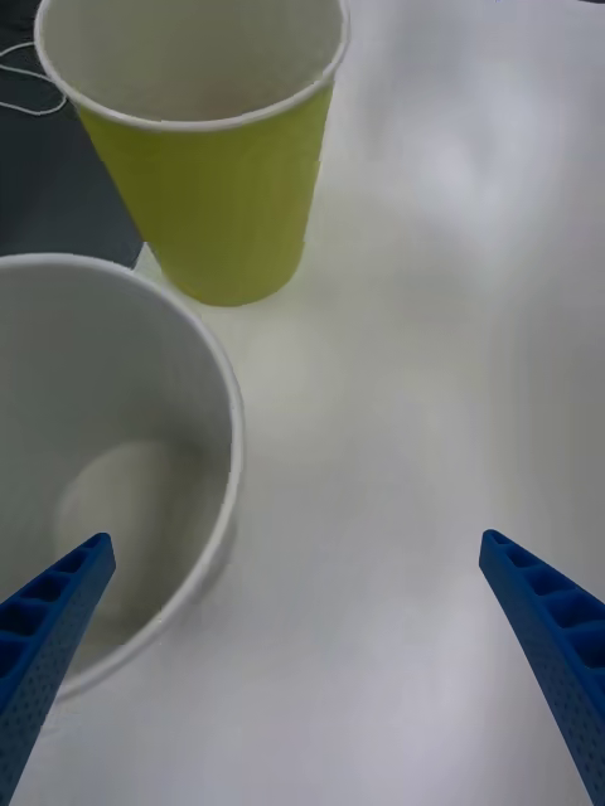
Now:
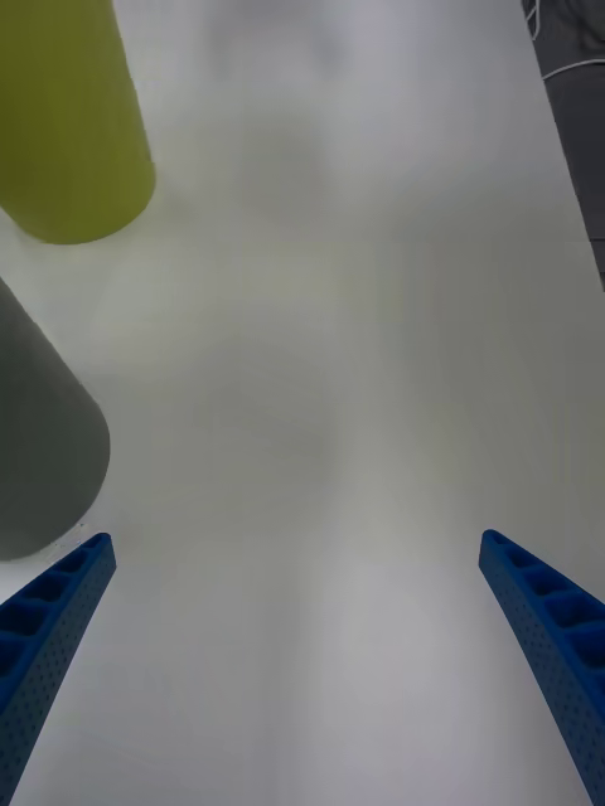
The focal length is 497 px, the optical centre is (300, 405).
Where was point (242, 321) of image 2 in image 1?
[372, 421]
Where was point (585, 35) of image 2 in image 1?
out of view
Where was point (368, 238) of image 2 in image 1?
[500, 358]
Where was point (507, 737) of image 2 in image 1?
out of view
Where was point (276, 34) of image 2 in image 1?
[431, 117]
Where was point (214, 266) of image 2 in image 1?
[351, 357]
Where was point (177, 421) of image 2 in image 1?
[302, 512]
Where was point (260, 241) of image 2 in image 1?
[396, 339]
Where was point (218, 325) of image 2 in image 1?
[349, 420]
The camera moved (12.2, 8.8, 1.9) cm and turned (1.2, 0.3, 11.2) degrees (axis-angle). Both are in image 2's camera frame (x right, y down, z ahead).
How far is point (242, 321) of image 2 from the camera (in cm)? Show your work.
In image 1: (372, 421)
Lens distortion: small
Without the rotation = (372, 421) rotated by (-1.2, -0.3, -11.2) degrees = (372, 417)
Shift in x = 372 - 242 = 130 px
Pixels from centre = 372 - 300 = 72 px
Depth = (focal length * move right - pixels from centre * move ahead) / shift = (497 * 12.2 - 72 * 1.9) / 130 = (6063.4 - 136.8) / 130 = 5926.6 / 130 = 45.6 cm
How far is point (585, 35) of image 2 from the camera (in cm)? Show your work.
In image 1: out of view, so can't triangulate
Depth ≈ 190.8 cm
